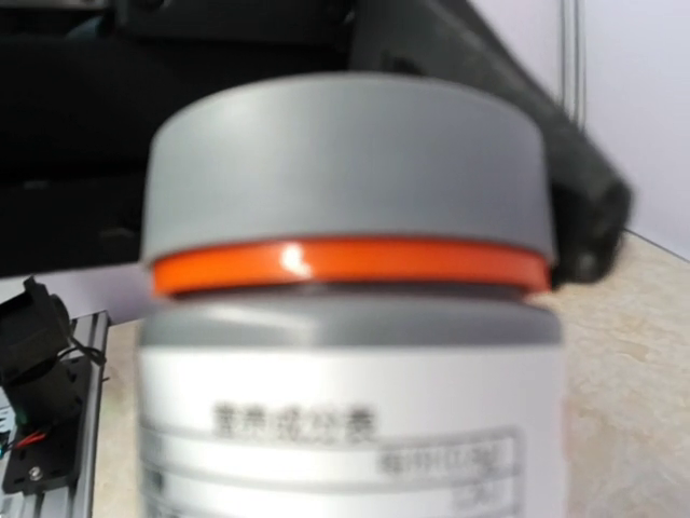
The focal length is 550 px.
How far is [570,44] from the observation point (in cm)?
76.7

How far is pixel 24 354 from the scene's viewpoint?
428mm

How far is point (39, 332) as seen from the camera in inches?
17.14

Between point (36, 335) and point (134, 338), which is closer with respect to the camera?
point (36, 335)

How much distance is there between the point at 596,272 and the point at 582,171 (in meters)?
0.014

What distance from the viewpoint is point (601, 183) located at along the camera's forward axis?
7.0 cm

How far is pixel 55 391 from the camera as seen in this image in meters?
0.479

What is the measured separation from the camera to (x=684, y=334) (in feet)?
1.650

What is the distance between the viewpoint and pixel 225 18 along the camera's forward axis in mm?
100

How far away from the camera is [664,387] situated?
1.446 ft

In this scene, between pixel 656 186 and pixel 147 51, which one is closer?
pixel 147 51

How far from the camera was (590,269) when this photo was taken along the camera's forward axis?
7.4 cm

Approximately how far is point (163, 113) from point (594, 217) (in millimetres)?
80

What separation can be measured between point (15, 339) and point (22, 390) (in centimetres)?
6.5

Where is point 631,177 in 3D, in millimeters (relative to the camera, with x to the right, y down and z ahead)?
(425, -119, 741)

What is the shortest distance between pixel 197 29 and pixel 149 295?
67.8cm

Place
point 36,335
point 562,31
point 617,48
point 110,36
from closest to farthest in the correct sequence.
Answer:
point 110,36
point 36,335
point 617,48
point 562,31

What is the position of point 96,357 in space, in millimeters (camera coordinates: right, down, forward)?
(-264, 107, 562)

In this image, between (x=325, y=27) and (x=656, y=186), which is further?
(x=656, y=186)

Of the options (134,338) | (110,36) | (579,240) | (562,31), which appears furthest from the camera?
(562,31)

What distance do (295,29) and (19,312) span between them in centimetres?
41.8

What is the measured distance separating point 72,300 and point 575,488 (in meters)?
0.637

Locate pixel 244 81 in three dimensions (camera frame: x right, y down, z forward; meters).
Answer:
(-0.019, -0.036, 0.107)
